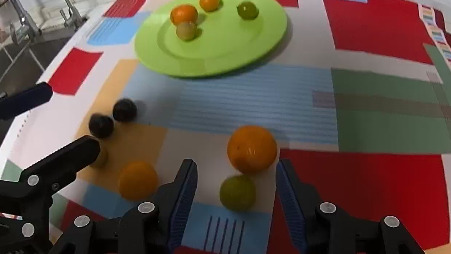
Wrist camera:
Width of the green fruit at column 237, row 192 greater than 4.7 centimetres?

no

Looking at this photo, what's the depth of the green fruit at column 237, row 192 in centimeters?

15.7

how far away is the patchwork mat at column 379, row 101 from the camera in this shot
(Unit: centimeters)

21.7

